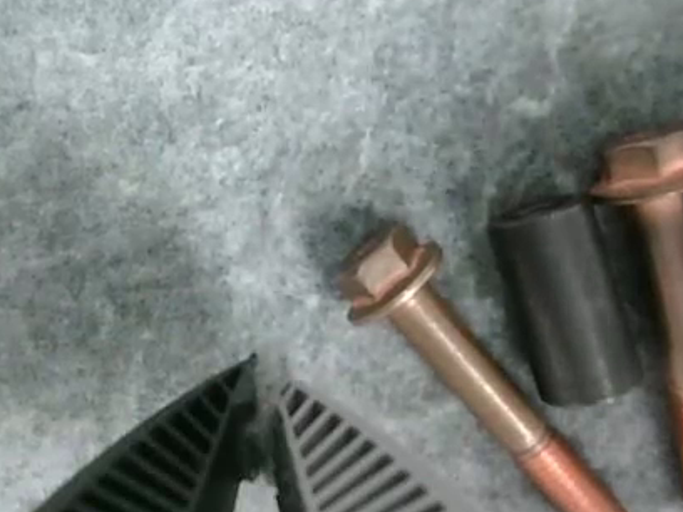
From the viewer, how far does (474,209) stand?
0.142 meters

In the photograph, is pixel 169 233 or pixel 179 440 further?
pixel 169 233

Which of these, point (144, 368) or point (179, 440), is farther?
point (144, 368)

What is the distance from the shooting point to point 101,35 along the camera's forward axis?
13.8 centimetres

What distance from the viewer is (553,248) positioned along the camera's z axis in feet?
0.425

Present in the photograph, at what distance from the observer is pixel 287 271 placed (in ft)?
0.470

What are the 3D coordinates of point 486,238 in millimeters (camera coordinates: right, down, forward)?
(27, -3, 143)

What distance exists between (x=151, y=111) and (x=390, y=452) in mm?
78

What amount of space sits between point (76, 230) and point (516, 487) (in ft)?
0.323

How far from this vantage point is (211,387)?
4.79 inches

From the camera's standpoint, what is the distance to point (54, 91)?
0.139 meters

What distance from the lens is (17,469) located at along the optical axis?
0.482 ft

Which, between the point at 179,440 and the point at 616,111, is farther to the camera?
the point at 616,111

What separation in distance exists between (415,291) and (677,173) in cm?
4.6

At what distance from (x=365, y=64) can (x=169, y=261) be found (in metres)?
0.052

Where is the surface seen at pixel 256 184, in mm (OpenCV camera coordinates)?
(-16, -13, 141)

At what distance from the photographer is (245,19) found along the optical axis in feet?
0.454

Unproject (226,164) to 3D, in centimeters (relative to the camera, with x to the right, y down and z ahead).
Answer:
(-2.2, -1.7, 14.1)

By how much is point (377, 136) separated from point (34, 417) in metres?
0.087

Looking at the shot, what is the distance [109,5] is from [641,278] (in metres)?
0.109

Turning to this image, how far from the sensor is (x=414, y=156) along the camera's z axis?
0.463 feet
